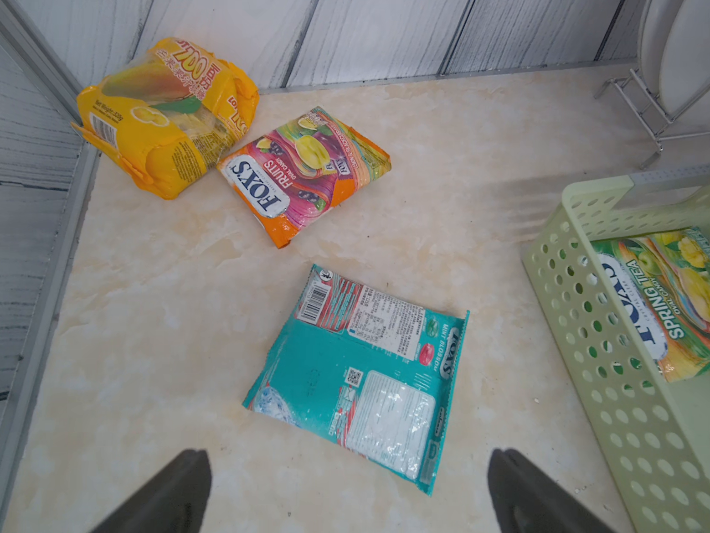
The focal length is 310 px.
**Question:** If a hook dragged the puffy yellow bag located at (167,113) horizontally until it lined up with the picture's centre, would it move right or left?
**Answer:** right

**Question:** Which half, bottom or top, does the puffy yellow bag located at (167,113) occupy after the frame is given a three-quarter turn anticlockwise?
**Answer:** top

